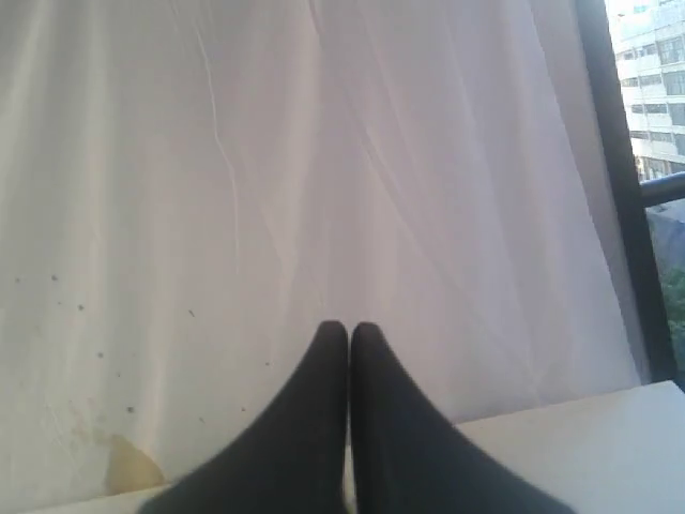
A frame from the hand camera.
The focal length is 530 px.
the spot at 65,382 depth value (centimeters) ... 88
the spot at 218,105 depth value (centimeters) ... 84
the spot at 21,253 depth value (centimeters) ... 88
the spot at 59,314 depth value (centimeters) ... 88
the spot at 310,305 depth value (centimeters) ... 84
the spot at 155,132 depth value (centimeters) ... 85
